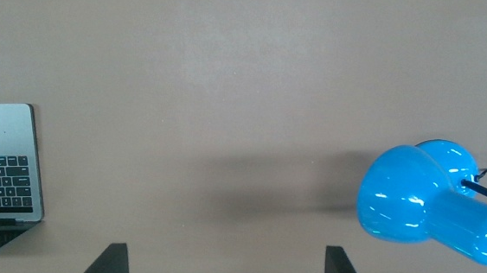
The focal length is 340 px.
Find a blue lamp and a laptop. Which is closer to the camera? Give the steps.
Blue lamp: at (414, 199), depth: about 34.2 cm
Laptop: at (6, 175), depth: about 58.7 cm
Comparison: 34.2 < 58.7
Answer: blue lamp
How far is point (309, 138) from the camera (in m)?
0.576
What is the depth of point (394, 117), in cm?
57.0
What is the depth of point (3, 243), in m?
0.519
